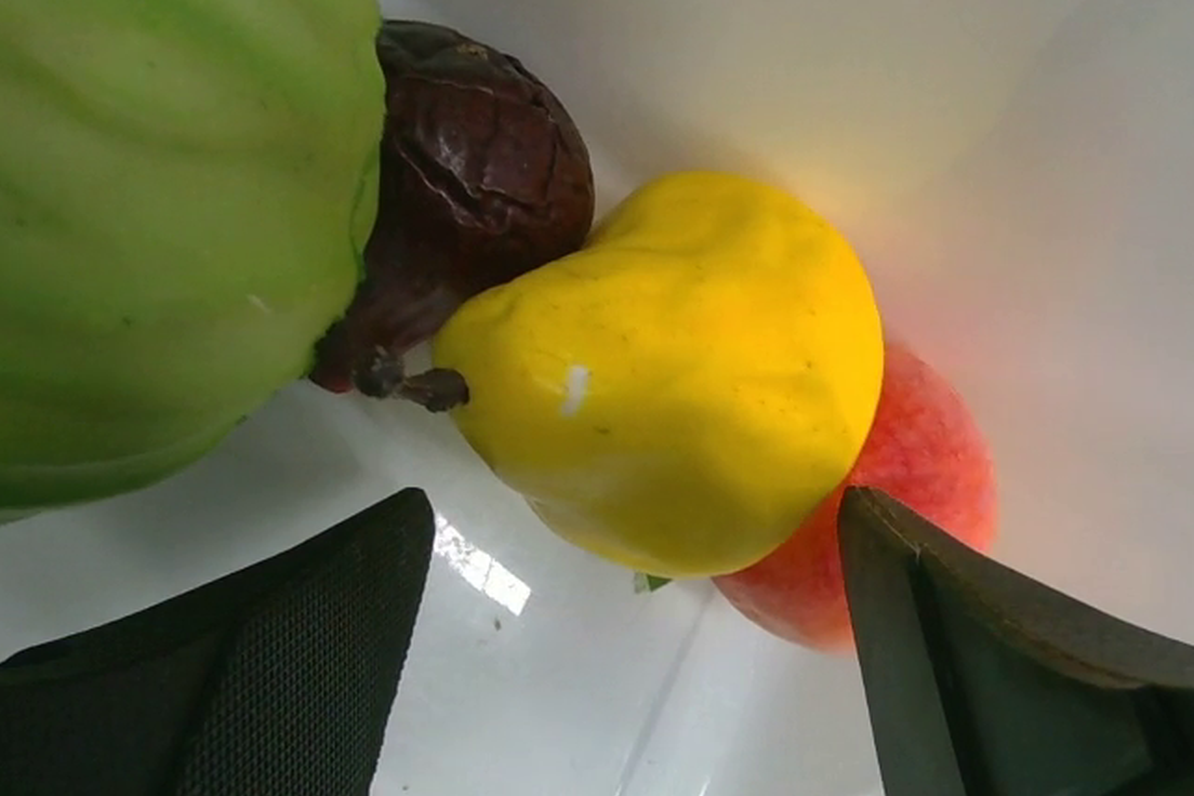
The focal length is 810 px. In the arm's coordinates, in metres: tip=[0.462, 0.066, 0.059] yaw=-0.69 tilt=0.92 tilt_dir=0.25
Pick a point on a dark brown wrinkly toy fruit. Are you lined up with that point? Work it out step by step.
Dark brown wrinkly toy fruit: pixel (488, 179)
Going straight down, the gripper lands at: (634, 504)
Gap right in the image ≈ -0.029 m
Gap up in the image ≈ 0.056 m
Image right, in the arm's axes = (cos(yaw), sin(yaw)) = (cos(-0.69), sin(-0.69)) = (0.771, -0.637)
Image up, in the arm's axes = (-sin(yaw), cos(yaw)) = (0.637, 0.771)
Move = gap right × image right + gap up × image up = -0.029 × (0.771, -0.637) + 0.056 × (0.637, 0.771) = (0.013, 0.062) m
New position = tip + move = (0.462, 0.066) + (0.013, 0.062) = (0.475, 0.128) m
Distance to move = √(0.013² + 0.062²) = 0.063 m
Lined up (within 0.02 m)? 0.063 ≥ 0.02, so no
